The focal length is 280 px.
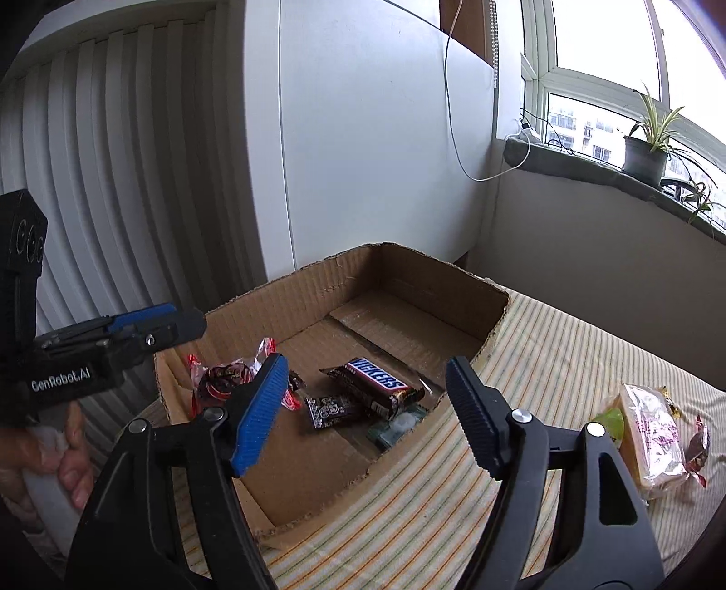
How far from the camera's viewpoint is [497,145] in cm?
60.4

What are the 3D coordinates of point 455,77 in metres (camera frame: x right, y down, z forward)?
(0.168, -0.386, 0.389)

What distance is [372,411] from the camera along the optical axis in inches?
7.43

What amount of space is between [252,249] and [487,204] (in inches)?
25.90

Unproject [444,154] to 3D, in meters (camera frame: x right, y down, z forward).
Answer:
(0.148, -0.243, 0.457)

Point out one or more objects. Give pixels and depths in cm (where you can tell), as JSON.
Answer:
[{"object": "striped cloth", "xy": [545, 363], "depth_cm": 22.8}, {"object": "loose snack packets", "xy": [654, 440]}]

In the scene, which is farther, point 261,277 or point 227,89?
point 261,277

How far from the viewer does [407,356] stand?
243 mm

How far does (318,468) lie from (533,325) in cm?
26.7

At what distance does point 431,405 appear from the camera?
0.196m

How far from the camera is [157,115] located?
20.7cm

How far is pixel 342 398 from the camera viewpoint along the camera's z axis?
0.647 ft

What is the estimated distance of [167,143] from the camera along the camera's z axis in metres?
0.234

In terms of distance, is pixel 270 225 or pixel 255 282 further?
pixel 255 282

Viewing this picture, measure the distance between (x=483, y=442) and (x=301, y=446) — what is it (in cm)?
14.0

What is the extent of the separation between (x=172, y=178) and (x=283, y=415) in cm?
29.1

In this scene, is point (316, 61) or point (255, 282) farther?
point (255, 282)

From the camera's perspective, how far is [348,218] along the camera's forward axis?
13.29 inches
